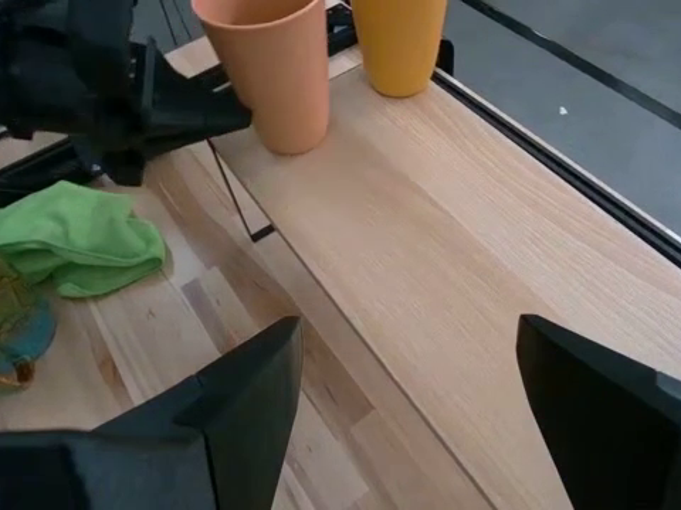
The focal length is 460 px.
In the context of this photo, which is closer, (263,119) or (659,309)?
(659,309)

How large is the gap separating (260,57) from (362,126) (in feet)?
0.416

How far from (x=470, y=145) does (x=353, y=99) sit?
119mm

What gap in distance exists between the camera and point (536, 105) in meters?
1.834

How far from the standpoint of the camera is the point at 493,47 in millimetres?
2105

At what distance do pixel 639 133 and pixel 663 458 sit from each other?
2.007m

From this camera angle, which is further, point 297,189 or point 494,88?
point 494,88

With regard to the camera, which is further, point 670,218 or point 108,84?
point 670,218

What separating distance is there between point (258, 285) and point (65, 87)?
276mm

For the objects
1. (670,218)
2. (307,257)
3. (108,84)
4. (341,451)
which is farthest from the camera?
(670,218)

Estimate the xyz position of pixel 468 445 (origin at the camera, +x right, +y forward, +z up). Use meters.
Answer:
(0.073, 0.256, -0.108)

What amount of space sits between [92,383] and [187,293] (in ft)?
0.408

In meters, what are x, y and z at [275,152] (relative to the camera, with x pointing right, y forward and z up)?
(-0.054, 0.398, 0.087)

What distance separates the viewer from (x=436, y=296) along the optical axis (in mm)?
309

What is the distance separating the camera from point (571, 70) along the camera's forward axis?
1918 millimetres

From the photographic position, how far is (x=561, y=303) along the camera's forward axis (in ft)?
0.974

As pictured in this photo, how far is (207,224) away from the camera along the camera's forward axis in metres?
0.570

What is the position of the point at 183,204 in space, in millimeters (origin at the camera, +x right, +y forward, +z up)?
(-194, 592, 63)

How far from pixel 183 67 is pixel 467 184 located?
1.811ft

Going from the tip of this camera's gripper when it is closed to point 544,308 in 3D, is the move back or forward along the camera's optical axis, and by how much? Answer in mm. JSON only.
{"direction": "forward", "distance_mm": 188}

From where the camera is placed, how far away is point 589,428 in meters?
0.074

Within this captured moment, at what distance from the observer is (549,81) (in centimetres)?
190.1

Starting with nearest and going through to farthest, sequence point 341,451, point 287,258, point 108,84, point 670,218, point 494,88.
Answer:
point 108,84 < point 341,451 < point 287,258 < point 670,218 < point 494,88

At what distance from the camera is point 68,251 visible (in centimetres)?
51.1

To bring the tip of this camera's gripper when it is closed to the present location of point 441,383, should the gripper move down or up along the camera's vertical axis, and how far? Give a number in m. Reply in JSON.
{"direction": "down", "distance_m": 0.059}

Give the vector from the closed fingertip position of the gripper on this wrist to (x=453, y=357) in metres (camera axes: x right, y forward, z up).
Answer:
(0.052, 0.177, -0.046)

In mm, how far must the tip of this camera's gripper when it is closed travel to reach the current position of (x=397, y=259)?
223
